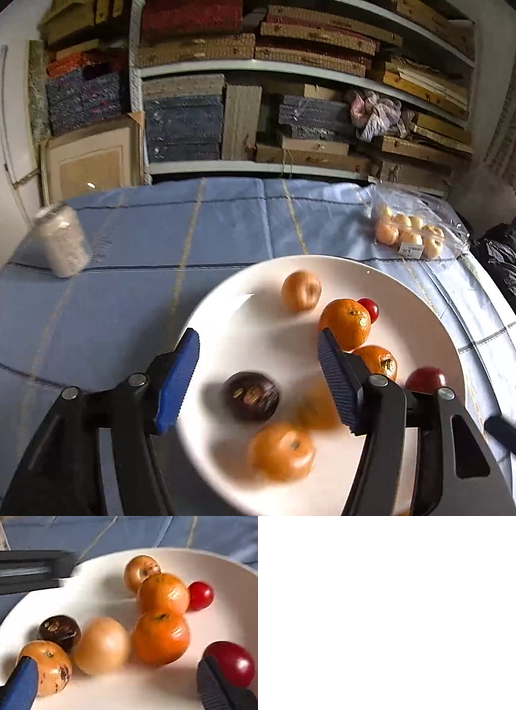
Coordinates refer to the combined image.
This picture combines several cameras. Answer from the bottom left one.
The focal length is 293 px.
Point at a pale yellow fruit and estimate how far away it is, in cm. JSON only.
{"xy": [101, 645], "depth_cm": 21.6}
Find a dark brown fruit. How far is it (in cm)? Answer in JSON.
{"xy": [60, 631], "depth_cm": 25.5}
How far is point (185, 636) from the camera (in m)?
0.22
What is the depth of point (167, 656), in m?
0.21
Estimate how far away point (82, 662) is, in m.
0.22
